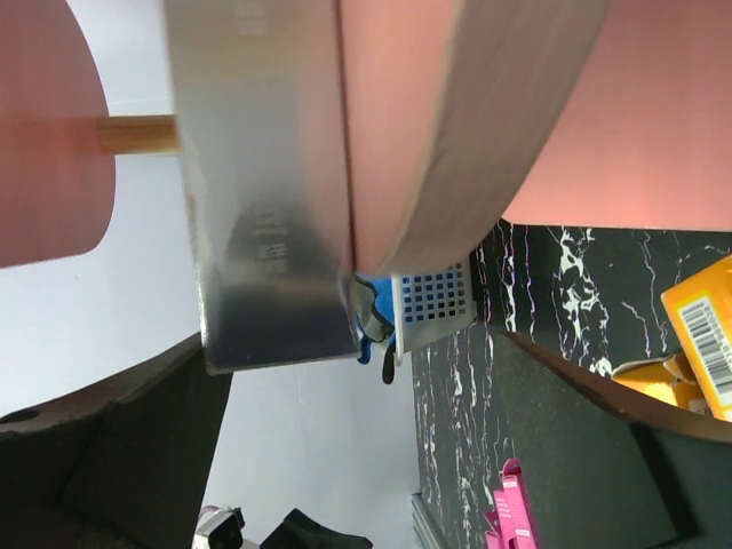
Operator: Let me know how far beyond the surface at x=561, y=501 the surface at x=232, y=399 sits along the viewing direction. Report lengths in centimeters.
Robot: 75.1 cm
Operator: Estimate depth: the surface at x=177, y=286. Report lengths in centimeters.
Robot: 81.4 cm
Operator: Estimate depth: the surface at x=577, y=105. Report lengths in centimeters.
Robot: 27.2 cm
